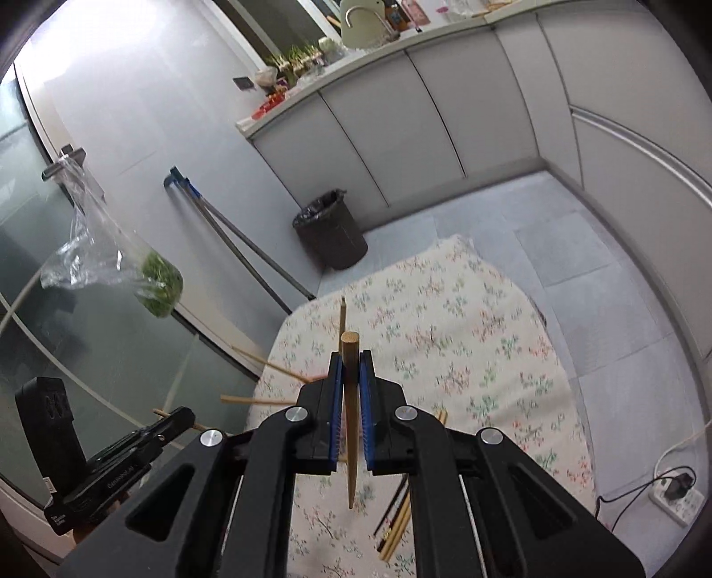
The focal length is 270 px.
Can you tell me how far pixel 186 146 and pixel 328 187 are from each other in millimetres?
703

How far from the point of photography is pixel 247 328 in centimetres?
85.2

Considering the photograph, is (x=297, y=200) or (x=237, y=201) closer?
(x=237, y=201)

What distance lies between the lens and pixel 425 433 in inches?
2.70

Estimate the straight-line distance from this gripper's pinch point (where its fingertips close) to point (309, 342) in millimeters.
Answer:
514

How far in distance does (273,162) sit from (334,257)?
0.563m

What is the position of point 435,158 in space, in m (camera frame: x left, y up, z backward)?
(-0.383, 0.612, -1.091)

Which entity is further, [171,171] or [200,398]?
[171,171]

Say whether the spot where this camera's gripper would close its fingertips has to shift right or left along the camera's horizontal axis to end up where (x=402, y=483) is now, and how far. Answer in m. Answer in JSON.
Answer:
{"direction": "right", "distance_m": 0.071}

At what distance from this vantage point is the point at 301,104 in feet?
3.195

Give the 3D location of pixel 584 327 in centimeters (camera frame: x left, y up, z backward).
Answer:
(-61.2, -8.8, -52.0)

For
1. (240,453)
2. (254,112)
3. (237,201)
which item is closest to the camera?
(240,453)

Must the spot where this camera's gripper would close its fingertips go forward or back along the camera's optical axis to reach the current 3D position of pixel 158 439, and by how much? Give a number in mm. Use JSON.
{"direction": "forward", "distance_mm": 23}

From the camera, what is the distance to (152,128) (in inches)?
24.46

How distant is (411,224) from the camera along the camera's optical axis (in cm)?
127.0

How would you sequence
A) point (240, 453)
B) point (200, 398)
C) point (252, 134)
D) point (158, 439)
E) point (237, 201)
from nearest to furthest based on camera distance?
point (240, 453), point (158, 439), point (200, 398), point (237, 201), point (252, 134)

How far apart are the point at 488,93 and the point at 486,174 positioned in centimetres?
40.7

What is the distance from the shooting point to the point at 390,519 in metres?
0.281

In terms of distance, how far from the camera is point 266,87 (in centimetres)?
131.7

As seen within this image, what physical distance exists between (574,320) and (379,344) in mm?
545

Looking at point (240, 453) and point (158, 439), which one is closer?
point (240, 453)

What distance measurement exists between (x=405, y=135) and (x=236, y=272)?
88.9 cm

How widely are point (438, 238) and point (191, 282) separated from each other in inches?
37.10

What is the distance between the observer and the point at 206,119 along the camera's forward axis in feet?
2.843

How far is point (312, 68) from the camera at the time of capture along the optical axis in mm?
1240

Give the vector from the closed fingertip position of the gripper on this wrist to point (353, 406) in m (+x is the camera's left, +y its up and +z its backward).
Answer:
(0.000, -0.019, 0.002)

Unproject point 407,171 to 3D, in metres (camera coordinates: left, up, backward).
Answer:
(-0.259, 0.563, -1.159)
